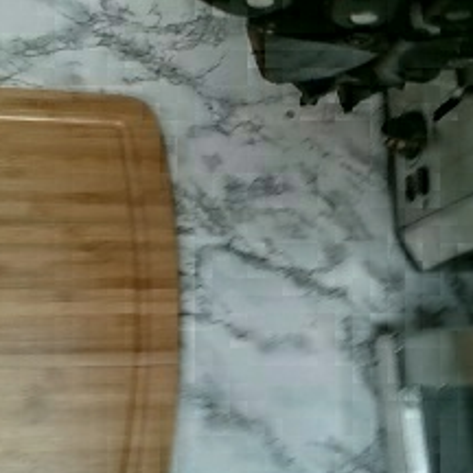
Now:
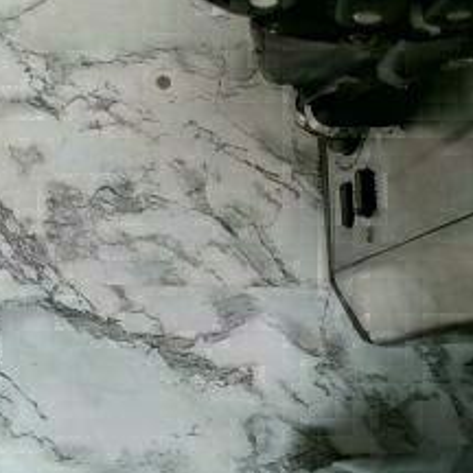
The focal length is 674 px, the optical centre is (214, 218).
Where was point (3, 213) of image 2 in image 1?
[201, 194]
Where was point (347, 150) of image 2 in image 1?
[410, 155]
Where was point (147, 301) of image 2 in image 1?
[284, 247]
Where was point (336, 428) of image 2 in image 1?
[395, 326]
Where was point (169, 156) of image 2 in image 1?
[295, 160]
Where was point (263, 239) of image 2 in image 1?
[352, 212]
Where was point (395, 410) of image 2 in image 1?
[432, 316]
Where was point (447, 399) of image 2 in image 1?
[464, 311]
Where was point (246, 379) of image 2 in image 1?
[343, 295]
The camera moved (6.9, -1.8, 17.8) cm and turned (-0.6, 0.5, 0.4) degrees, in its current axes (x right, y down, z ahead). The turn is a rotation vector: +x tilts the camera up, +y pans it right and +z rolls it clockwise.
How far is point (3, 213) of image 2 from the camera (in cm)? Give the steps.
Same point in image 1: (201, 194)
Lens distortion: small
Without the rotation = (201, 194) rotated by (0.6, -0.5, -0.4) degrees = (195, 187)
Shift in x = 195 - 3 = 192 px
Pixels from centre = 195 - 214 = -19 px
Depth = (focal length * move right - pixels from centre * move ahead) / shift = (674 * 6.9 - (-19) * 17.8) / 192 = (4650.6 - (-338.2)) / 192 = 4988.8 / 192 = 26.0 cm
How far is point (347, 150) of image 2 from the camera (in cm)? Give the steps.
Same point in image 1: (410, 155)
Lens distortion: small
Without the rotation = (410, 155) rotated by (0.6, -0.5, -0.4) degrees = (403, 147)
Shift in x = 403 - 347 = 56 px
Pixels from centre = 403 - 214 = 189 px
Depth = (focal length * move right - pixels from centre * move ahead) / shift = (674 * 6.9 - 189 * 17.8) / 56 = (4650.6 - 3364.2) / 56 = 1286.4 / 56 = 23.0 cm
